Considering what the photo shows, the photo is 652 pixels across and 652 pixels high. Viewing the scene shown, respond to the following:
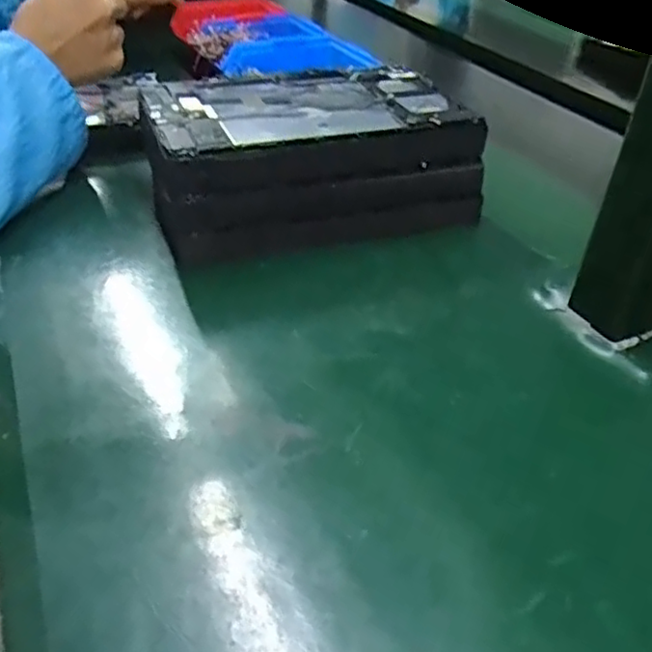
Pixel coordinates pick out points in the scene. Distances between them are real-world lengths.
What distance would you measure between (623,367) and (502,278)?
10.6 cm

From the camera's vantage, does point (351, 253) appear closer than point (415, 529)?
No

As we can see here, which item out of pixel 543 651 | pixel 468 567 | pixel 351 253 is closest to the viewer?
pixel 543 651

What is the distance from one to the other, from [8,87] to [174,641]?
1.466 ft

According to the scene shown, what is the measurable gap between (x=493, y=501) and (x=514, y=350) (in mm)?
121

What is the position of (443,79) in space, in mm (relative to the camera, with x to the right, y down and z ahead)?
(355, -745, 2013)

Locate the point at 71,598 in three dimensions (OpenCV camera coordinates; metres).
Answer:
(-0.102, 0.110, 0.268)

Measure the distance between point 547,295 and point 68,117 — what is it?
1.352ft

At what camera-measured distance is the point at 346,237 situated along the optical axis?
0.50 metres

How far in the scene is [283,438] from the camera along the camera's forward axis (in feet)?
1.12

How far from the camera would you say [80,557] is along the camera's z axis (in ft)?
0.93

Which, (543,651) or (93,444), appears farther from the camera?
(93,444)

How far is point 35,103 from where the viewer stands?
1.741 feet

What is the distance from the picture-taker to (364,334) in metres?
0.42

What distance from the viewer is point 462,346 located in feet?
1.36

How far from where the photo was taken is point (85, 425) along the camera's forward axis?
339mm

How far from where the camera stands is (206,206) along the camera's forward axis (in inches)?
17.80

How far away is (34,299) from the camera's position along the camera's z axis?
44.8 centimetres

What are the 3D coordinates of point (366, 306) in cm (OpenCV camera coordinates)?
(2.7, -1.3, 44.4)

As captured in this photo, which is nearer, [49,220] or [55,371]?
[55,371]

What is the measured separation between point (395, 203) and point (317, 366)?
17.6 cm

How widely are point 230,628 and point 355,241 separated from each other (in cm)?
31.3

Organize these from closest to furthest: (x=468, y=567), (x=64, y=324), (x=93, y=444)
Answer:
(x=468, y=567) < (x=93, y=444) < (x=64, y=324)
